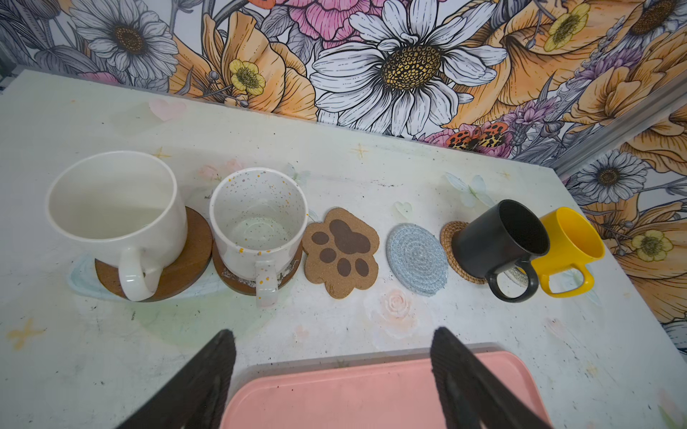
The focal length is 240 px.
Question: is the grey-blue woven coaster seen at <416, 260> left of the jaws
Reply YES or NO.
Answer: NO

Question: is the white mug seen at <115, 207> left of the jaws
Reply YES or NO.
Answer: YES

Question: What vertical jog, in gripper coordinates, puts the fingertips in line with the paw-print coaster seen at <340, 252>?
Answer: down: 11.8 cm

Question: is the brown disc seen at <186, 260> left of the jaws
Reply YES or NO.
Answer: YES

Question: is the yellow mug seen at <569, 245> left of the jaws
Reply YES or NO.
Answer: NO

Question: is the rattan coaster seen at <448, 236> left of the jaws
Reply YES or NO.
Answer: NO

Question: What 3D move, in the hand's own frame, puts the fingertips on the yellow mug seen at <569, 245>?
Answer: right: 33.7 cm, down: 11.2 cm, forward: 21.8 cm

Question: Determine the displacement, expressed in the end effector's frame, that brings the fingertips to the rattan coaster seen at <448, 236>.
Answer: right: 20.1 cm, down: 14.2 cm, forward: 28.9 cm

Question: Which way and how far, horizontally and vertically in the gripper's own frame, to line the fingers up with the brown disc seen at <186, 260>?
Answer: left: 16.5 cm, down: 8.5 cm

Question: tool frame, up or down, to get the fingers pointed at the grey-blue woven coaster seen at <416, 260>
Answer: down

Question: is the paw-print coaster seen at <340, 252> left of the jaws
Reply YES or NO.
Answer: NO

